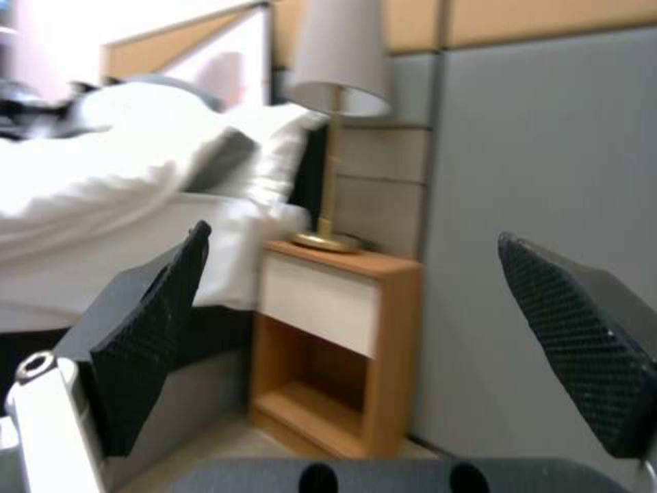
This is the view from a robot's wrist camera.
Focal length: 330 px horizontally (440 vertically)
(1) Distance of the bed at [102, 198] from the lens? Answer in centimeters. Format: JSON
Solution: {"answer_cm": 58.8}
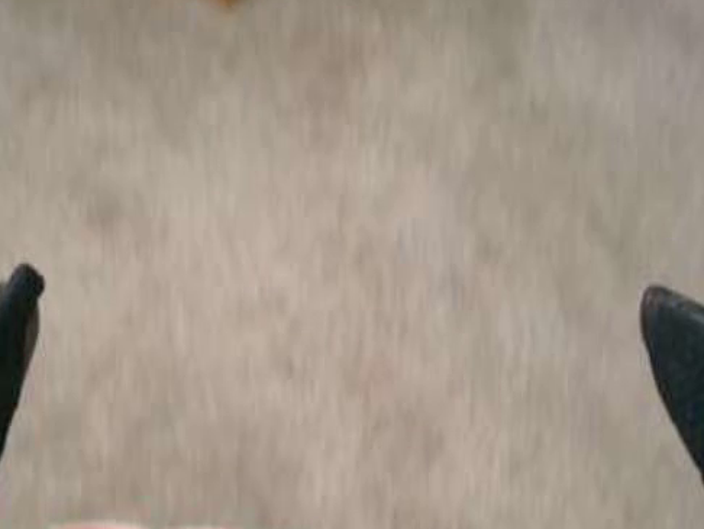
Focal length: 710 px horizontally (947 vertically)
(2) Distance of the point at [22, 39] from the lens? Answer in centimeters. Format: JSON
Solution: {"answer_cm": 66.6}
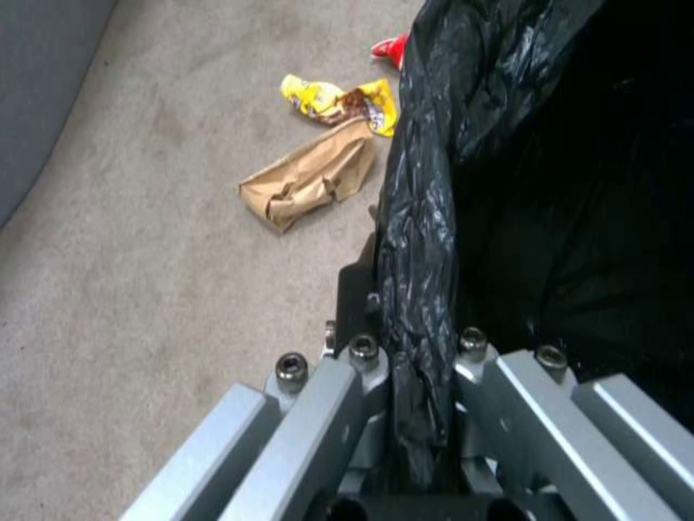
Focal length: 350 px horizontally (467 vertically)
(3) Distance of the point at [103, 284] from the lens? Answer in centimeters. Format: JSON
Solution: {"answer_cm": 48.5}
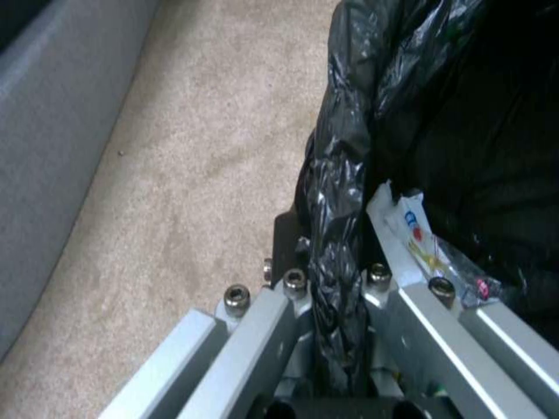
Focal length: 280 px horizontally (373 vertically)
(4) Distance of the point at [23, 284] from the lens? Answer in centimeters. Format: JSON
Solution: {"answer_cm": 38.7}
